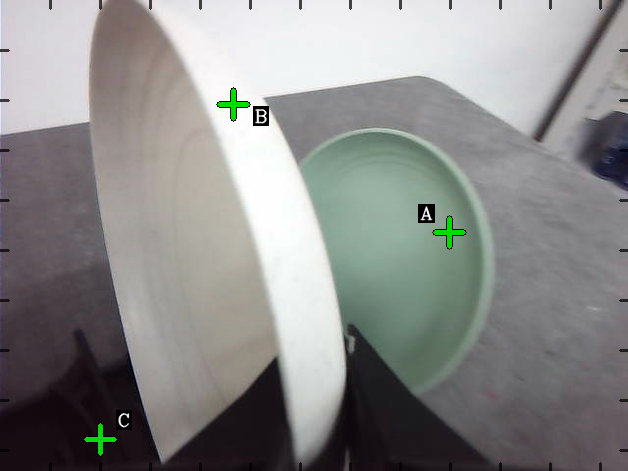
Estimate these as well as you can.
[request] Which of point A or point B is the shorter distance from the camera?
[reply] point B
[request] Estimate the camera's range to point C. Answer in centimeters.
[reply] 28.8 centimeters
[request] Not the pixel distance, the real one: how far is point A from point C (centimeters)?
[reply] 26.8 centimeters
